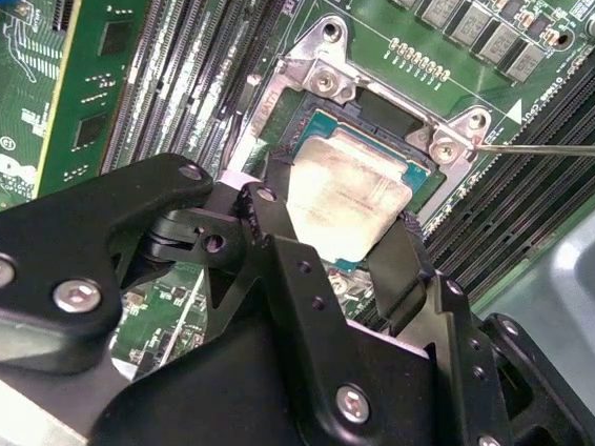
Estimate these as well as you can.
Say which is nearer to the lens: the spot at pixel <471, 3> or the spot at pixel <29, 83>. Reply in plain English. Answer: The spot at pixel <471, 3>, by the look of it.
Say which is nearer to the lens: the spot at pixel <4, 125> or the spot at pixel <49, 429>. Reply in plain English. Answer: The spot at pixel <49, 429>, by the look of it.
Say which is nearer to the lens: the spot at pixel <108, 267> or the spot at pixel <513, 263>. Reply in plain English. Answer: The spot at pixel <108, 267>, by the look of it.
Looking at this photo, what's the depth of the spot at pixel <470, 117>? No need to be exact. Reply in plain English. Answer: 13 cm.
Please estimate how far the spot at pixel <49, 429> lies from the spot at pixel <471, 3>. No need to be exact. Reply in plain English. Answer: Close to 13 cm.
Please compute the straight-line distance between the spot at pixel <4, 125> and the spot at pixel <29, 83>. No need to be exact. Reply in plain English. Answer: It comes to 2 cm.
